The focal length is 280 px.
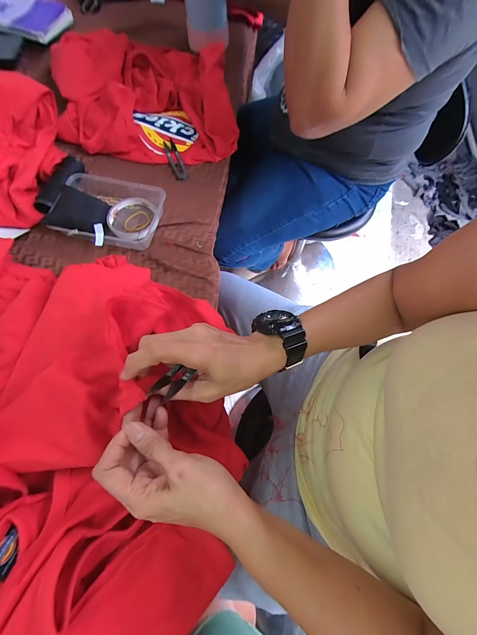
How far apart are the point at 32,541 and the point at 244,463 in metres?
0.224

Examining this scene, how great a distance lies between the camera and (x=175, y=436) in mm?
338

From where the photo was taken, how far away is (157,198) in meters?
0.514

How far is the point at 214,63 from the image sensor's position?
589 mm

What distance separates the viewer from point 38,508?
0.288 meters

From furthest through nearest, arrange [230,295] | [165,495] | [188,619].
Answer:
[230,295], [188,619], [165,495]

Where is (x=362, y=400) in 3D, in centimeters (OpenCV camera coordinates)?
(15.0, 10.0, 34.3)

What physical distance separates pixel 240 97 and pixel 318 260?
0.637 metres

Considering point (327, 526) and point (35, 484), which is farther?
point (327, 526)

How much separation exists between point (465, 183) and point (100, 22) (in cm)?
156.6

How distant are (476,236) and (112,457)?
355 mm

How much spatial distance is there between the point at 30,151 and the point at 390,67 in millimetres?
586

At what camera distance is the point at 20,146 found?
0.504m

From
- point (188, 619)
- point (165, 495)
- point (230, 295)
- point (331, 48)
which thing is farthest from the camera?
point (230, 295)

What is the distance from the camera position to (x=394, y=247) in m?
1.284

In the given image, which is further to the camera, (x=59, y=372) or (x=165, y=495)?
(x=59, y=372)

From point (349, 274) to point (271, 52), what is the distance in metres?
0.837

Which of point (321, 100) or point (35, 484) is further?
point (321, 100)

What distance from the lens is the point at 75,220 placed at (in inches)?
18.05

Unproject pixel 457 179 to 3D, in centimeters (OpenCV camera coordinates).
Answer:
(104.4, -66.1, 135.5)

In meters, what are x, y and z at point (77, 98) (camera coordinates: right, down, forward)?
(-0.321, -0.436, 0.566)

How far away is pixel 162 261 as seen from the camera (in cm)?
47.6

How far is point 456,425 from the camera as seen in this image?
20.5 cm
